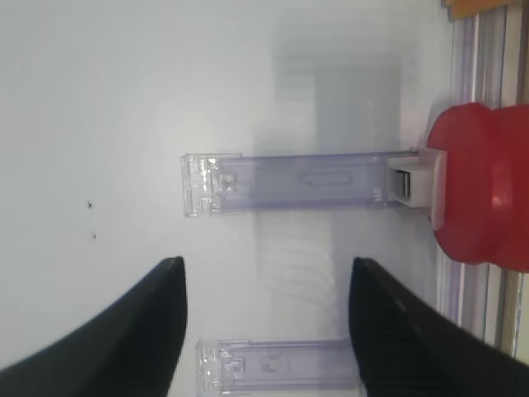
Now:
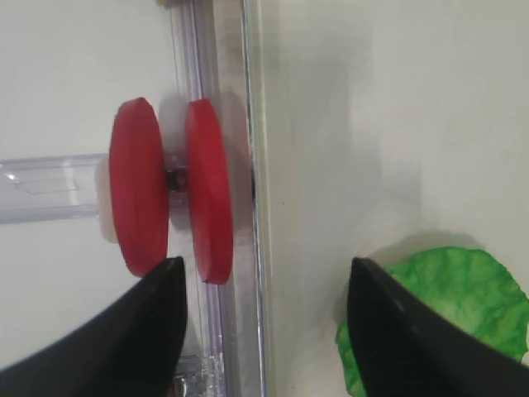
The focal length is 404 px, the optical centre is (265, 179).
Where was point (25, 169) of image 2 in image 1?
[308, 164]
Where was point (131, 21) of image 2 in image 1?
[417, 35]
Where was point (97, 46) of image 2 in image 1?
[384, 57]
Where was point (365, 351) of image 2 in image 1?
on the gripper
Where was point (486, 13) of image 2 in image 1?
out of view
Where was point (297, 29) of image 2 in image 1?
out of view
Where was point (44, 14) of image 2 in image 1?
[344, 30]
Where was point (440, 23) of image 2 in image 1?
out of view
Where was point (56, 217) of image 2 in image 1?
[329, 205]
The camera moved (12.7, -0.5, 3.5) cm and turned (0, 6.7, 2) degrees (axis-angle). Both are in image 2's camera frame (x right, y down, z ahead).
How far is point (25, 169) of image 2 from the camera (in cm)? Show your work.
Match in image 1: (308, 164)
Lens distortion: small
Without the rotation = (308, 164) rotated by (0, -6.7, -2) degrees = (260, 163)
Shift in x = 260 - 25 = 235 px
Pixels from centre = 260 - 265 = -5 px
Depth = (focal length * move right - pixels from centre * move ahead) / shift = (404 * 12.7 - (-5) * 3.5) / 235 = (5130.8 - (-17.5)) / 235 = 5148.3 / 235 = 21.9 cm
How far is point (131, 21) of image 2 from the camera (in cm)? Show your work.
Match in image 1: (417, 35)
Lens distortion: small
Without the rotation = (417, 35) rotated by (0, -6.7, -2) degrees = (360, 36)
Shift in x = 360 - 131 = 229 px
Pixels from centre = 360 - 265 = 95 px
Depth = (focal length * move right - pixels from centre * move ahead) / shift = (404 * 12.7 - 95 * 3.5) / 229 = (5130.8 - 332.5) / 229 = 4798.3 / 229 = 21.0 cm
